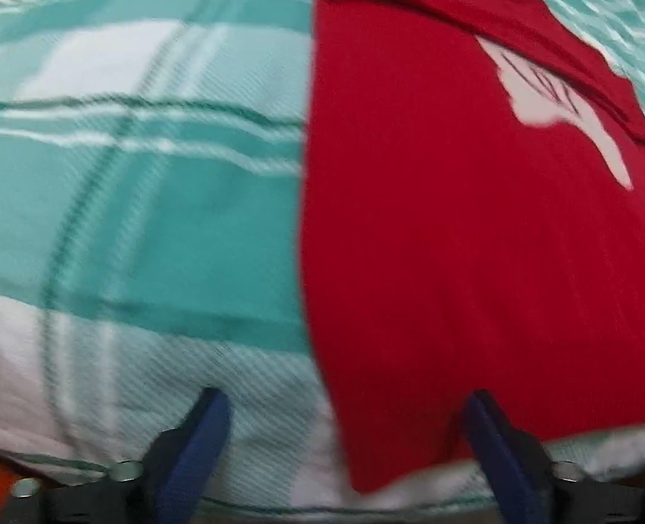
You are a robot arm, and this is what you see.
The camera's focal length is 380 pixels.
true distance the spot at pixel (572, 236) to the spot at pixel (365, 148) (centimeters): 11
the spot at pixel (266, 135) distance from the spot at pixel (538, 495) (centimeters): 14
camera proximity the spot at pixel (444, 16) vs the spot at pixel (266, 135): spot at pixel (266, 135)
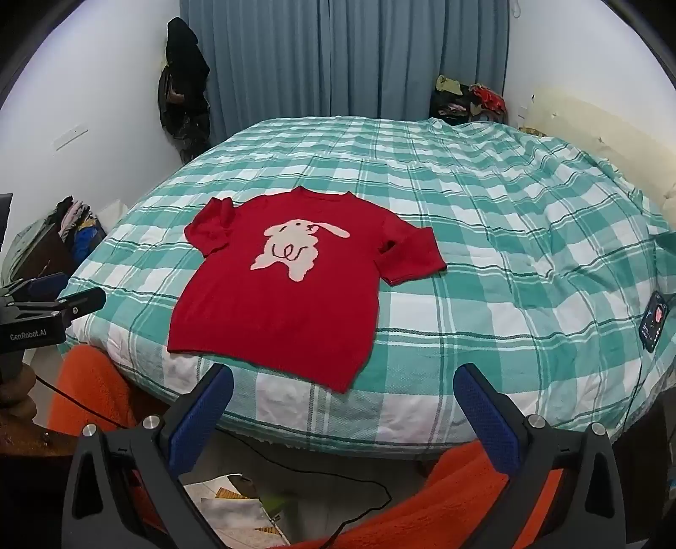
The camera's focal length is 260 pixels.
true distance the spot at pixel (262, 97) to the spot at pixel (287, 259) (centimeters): 246
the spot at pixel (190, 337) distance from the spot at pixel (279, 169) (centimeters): 65
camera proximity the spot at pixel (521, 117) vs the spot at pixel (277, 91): spot at pixel (521, 117)
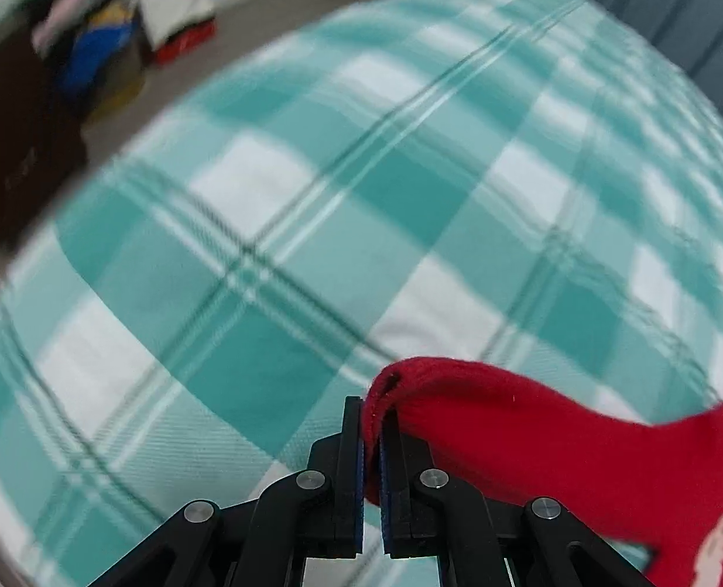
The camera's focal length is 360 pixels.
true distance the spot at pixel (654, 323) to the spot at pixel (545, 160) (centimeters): 19
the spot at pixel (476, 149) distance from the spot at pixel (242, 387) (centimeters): 27
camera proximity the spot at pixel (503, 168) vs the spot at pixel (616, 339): spot at pixel (616, 339)
